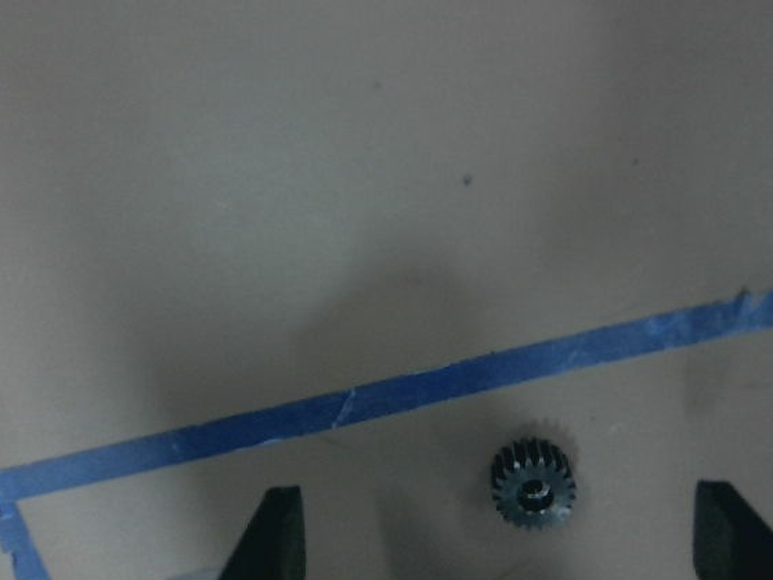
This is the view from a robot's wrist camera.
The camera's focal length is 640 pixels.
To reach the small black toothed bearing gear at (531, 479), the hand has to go right.
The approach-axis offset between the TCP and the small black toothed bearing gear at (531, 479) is 0.4 inches.
